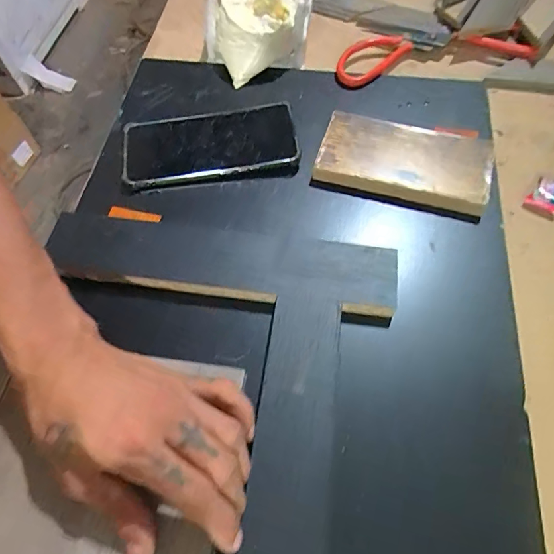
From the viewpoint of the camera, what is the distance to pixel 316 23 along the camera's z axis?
51.3 centimetres

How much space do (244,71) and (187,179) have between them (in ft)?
0.47

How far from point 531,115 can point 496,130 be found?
43mm

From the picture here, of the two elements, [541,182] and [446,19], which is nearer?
[541,182]

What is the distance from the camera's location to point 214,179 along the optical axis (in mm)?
397

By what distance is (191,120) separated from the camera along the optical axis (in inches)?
16.66

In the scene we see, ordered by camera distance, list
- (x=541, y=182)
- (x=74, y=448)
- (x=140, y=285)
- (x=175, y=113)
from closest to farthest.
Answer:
(x=74, y=448) < (x=140, y=285) < (x=541, y=182) < (x=175, y=113)

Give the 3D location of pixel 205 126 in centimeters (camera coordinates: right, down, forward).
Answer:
(-7.0, -14.6, 42.0)

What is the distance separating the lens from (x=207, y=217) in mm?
371

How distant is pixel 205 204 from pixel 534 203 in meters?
0.29

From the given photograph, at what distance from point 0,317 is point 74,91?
1.78 metres

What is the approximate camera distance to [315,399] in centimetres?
37.6

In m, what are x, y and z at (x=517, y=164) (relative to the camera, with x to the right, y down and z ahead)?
(0.229, -0.107, 0.411)

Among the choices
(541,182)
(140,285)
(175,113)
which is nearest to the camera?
(140,285)

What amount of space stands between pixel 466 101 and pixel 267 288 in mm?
289

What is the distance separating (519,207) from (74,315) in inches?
14.66

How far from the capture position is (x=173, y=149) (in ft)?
1.38

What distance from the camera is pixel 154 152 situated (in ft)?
1.37

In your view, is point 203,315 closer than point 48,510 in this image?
No

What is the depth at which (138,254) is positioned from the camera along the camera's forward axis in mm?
370

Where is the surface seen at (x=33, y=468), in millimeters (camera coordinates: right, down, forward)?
(-154, 121, 272)

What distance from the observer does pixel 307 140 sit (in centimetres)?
42.5

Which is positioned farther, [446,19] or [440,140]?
[446,19]
